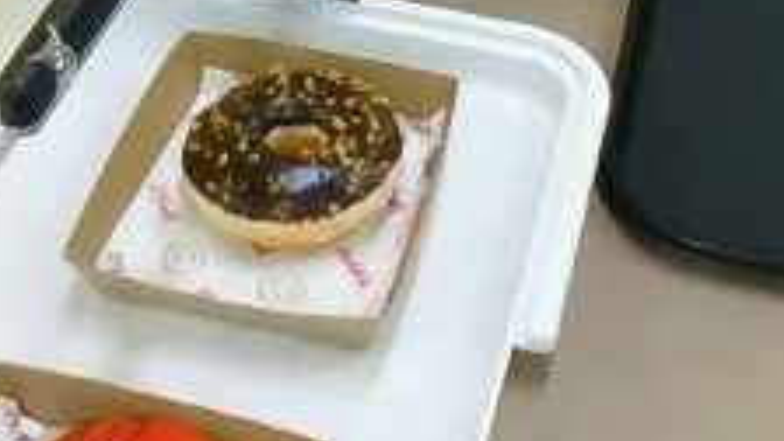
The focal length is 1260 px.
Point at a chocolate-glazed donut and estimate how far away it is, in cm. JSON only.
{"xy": [299, 152], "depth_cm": 53.3}
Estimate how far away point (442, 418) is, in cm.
47.2
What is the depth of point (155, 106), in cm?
55.2
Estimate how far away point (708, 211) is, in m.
0.551
